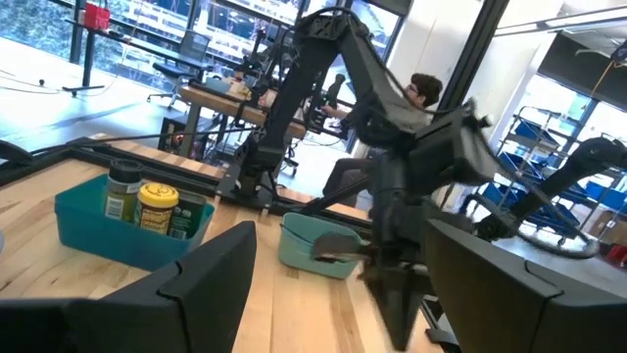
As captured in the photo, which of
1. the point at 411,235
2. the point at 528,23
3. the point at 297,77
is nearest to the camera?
the point at 411,235

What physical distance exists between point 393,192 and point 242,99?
1.733 meters

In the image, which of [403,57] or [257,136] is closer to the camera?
[257,136]

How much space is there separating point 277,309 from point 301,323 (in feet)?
0.126

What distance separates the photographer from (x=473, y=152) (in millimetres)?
294

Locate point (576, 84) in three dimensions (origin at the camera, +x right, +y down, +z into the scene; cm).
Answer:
(330.7, -120.1, 397.6)

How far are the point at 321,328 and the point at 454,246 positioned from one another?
409mm

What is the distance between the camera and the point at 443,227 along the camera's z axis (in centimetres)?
9.8

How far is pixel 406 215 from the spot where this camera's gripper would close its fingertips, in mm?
222

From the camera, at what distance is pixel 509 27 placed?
3392 mm

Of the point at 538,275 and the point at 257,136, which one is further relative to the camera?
the point at 257,136

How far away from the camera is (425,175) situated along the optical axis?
0.326 meters

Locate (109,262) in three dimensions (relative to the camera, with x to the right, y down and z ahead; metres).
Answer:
(-0.279, 0.112, 0.425)

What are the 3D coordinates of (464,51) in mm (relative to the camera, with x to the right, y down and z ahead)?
(311, -267, 657)

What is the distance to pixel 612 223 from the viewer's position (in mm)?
4095

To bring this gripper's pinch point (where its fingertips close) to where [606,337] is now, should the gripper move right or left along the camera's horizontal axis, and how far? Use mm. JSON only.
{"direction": "right", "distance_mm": 34}

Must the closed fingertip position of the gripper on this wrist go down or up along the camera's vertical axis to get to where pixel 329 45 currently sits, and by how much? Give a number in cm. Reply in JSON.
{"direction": "up", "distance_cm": 24.0}

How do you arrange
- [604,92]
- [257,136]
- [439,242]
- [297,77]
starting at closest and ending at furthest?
[439,242]
[297,77]
[257,136]
[604,92]

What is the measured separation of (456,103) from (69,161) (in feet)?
2.654

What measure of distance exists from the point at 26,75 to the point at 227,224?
434.1cm

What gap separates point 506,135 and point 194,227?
4.265 metres

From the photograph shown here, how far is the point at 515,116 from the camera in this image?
153.84 inches

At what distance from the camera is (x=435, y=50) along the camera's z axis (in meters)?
3.736

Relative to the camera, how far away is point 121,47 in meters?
3.858

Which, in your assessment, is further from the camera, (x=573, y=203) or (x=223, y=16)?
(x=573, y=203)

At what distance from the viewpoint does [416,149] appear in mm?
332

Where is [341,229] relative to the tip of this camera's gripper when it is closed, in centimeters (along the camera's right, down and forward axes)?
(4.2, 8.3, 53.8)
